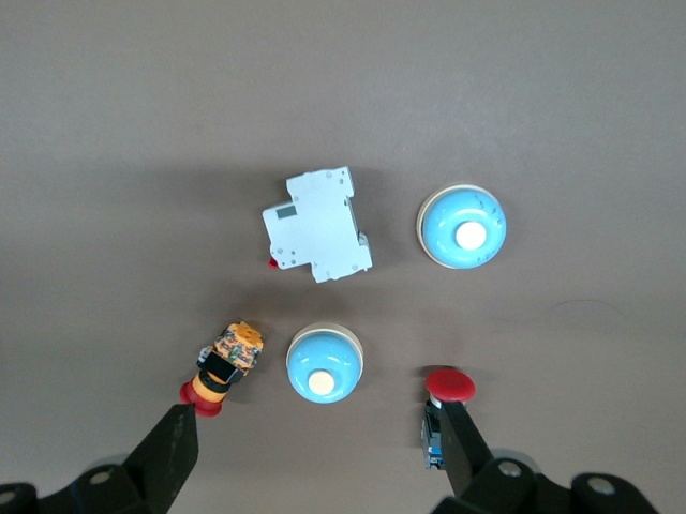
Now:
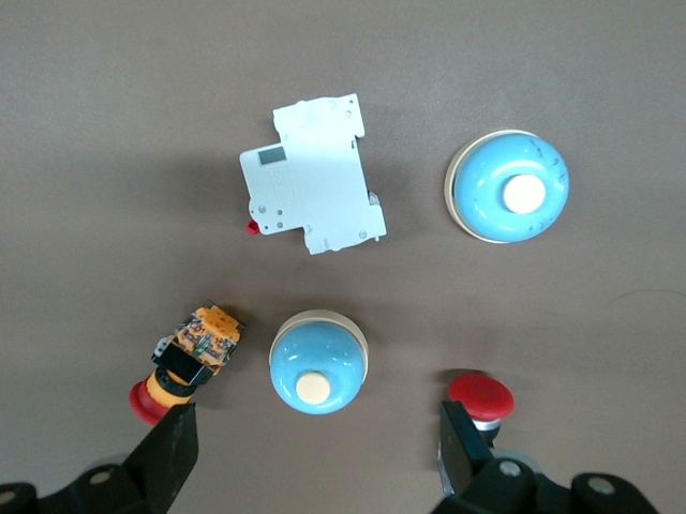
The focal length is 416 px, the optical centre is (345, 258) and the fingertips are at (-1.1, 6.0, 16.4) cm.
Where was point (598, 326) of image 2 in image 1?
[540, 328]
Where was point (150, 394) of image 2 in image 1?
[196, 391]
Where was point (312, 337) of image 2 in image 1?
[319, 344]
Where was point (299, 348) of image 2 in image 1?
[309, 353]
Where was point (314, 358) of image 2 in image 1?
[321, 360]
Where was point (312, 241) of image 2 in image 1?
[317, 273]
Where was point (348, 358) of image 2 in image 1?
[348, 359]
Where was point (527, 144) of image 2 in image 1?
[473, 198]
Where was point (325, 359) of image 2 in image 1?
[330, 360]
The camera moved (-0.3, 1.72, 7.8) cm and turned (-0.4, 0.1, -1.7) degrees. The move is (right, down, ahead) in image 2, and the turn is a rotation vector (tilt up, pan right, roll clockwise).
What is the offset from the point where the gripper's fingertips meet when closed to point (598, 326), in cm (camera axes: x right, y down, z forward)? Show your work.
Same point in image 1: (540, 328)
Lens distortion: small
With the camera's turn undone = (540, 328) rotated by (0.4, -0.1, 1.7) degrees = (537, 331)
Shift in x = 537 - 598 = -61 px
Pixels from centre = 537 - 345 = 192 px
Depth = (focal length * move right - pixels from centre * move ahead) / shift = (416 * (-0.3) - 192 * 7.8) / (-61) = (-124.8 - 1497.6) / (-61) = -1622.4 / (-61) = 26.6 cm
Right of the camera ≈ 16.4 cm
Down from the camera ≈ 4.4 cm
From the fingertips = (right, down, depth) - fingertips = (16.4, 4.4, 26.6) - (-1.1, 6.0, 16.4) = (17.5, -1.6, 10.2) cm
Between the fingers? no
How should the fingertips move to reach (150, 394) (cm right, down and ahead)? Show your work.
Same point in image 1: (196, 391)
Lens distortion: small
With the camera's turn undone = (196, 391) rotated by (0.4, -0.1, 1.7) degrees = (192, 383)
Shift in x = 192 - 150 = 42 px
Pixels from centre = 192 - 345 = -153 px
Depth = (focal length * move right - pixels from centre * move ahead) / shift = (416 * (-0.3) - (-153) * 7.8) / 42 = (-124.8 - (-1193.4)) / 42 = 1068.6 / 42 = 25.4 cm
Right of the camera = (x - centre x) * depth / focal length = (150 - 345) * 25.4 / 416 = -11.9 cm
Down from the camera = (y - centre y) * depth / focal length = (394 - 258) * 25.4 / 416 = 8.3 cm
From the fingertips = (right, down, depth) - fingertips = (-11.9, 8.3, 25.4) - (-1.1, 6.0, 16.4) = (-10.8, 2.3, 9.0) cm
Between the fingers? no
